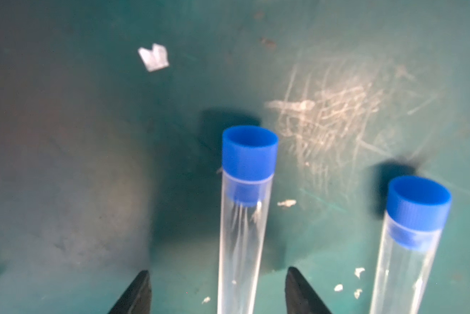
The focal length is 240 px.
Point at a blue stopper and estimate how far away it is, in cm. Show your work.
Position in the image: (419, 200)
Opposite edges: (412, 229), (423, 178)
Size in the image = sqrt((423 - 412)**2 + (229 - 178)**2) = 52 px
Actual size ~ 1.7 cm
Depth = focal length * actual size / size in the image = 240 * 1.7 / 52 = 7.8 cm
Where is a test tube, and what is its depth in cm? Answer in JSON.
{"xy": [249, 143], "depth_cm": 6.9}
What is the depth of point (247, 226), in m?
0.09
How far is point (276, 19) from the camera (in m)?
0.06
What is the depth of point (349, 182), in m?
0.09
